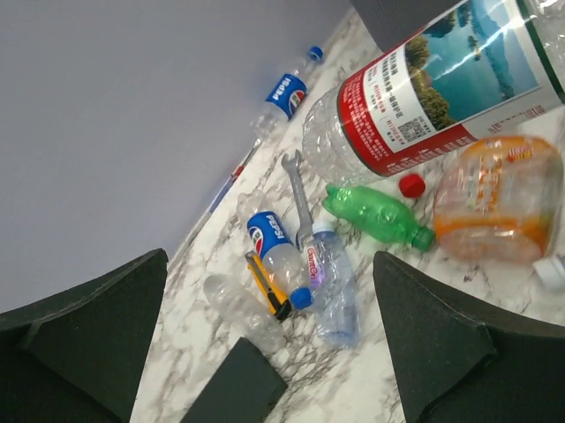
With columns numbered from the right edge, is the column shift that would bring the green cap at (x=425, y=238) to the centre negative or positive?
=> positive
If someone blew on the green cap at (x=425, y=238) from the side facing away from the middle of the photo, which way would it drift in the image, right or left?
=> left
